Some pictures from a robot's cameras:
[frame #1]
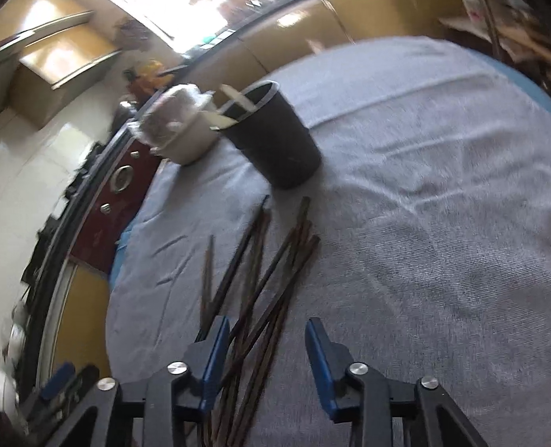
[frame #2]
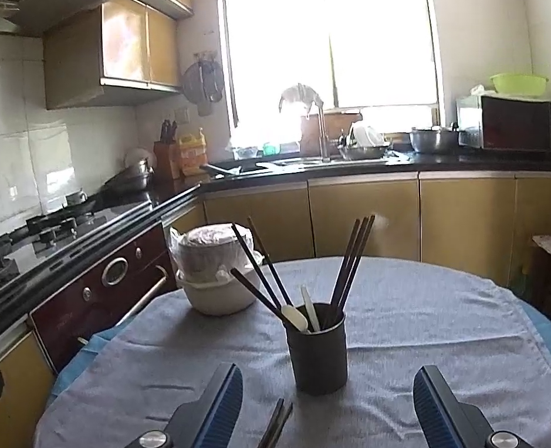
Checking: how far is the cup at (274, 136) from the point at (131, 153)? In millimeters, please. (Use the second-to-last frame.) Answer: 676
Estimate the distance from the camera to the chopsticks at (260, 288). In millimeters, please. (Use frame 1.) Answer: 216
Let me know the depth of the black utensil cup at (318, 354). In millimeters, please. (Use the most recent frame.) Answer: 421
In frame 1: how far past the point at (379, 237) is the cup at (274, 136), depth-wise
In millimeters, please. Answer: 42
